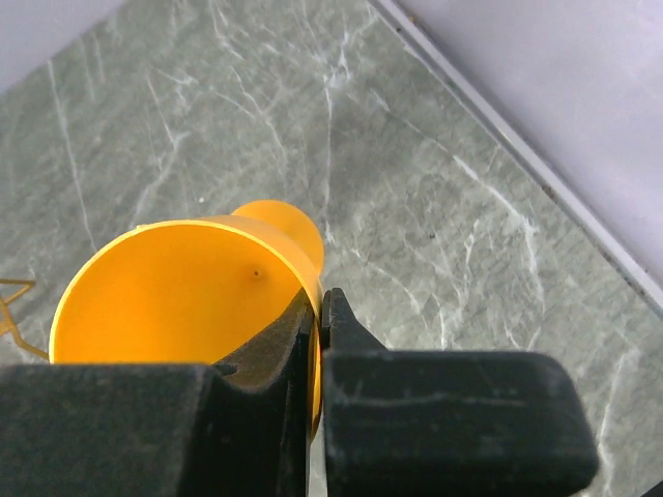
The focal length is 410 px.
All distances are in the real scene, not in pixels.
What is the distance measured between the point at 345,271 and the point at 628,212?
0.26 metres

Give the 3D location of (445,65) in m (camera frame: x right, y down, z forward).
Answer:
(0.108, -0.182, 0.409)

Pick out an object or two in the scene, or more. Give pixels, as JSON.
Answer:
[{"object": "orange wine glass", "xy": [177, 291]}]

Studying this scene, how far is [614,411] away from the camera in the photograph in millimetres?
329

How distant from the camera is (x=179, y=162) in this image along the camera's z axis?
429mm

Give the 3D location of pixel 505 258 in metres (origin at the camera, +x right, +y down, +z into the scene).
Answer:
(0.148, 0.011, 0.363)

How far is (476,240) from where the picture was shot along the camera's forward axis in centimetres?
37.0

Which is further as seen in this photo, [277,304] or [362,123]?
[362,123]

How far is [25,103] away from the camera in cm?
47.4

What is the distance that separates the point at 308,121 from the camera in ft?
1.37

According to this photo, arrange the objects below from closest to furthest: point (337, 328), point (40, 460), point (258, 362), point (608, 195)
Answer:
1. point (40, 460)
2. point (258, 362)
3. point (337, 328)
4. point (608, 195)

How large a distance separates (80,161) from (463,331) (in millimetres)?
441

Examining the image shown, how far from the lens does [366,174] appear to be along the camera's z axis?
1.302 ft

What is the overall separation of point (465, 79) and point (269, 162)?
214 millimetres

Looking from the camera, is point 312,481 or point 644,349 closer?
point 312,481

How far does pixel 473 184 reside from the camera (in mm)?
379

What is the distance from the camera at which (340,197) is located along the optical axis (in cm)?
39.6

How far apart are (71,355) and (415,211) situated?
309mm
